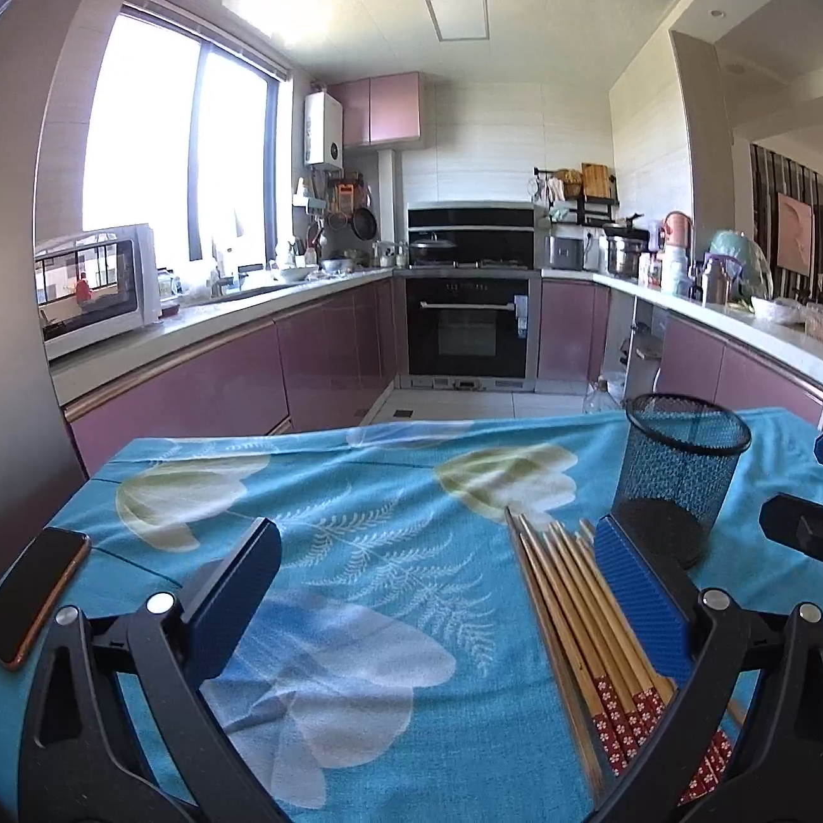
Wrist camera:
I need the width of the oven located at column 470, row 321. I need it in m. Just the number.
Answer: 0.83
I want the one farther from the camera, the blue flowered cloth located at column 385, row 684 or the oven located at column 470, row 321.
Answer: oven
